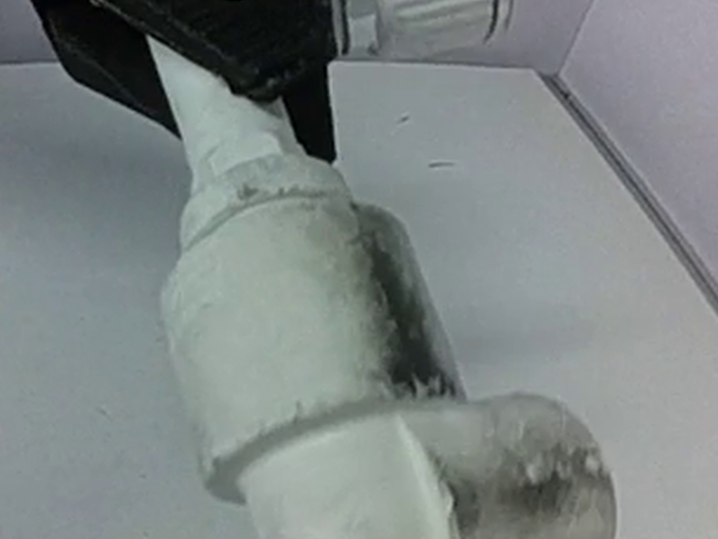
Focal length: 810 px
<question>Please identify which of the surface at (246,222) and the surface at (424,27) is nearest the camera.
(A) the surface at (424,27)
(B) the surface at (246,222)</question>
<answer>B</answer>
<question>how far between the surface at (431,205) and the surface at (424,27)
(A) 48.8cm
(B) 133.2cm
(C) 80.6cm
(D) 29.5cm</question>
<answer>A</answer>
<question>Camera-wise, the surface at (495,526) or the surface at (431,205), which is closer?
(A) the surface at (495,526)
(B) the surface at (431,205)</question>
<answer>A</answer>
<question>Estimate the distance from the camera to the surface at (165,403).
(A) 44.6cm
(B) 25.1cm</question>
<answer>A</answer>
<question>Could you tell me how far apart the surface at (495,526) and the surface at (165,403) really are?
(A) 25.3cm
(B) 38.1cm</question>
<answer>B</answer>
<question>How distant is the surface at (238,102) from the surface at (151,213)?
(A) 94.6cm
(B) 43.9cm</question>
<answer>B</answer>
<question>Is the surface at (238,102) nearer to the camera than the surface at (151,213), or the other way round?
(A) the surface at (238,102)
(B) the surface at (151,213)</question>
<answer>A</answer>
